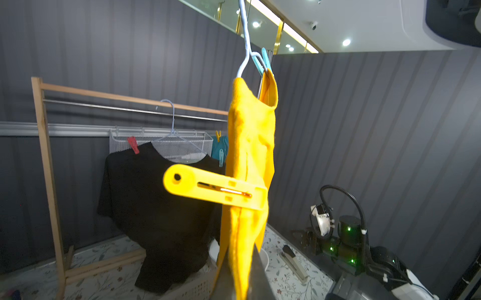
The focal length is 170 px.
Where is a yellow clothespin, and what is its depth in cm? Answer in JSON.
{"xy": [233, 188], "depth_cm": 8.2}
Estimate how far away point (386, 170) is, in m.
0.656
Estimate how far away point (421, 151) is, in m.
0.586
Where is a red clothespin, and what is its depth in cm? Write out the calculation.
Position in the image: (131, 140)
Edge pixels: (130, 137), (138, 153)
Size in pixels = sqrt((138 - 130)^2 + (153 - 137)^2) = 18 px
Actual size: about 5.5 cm
Distance = focal length * actual size / size in pixels = 170 * 5.5 / 18 = 51.9 cm
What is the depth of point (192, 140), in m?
0.795
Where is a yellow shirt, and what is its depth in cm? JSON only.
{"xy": [243, 166], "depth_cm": 9.5}
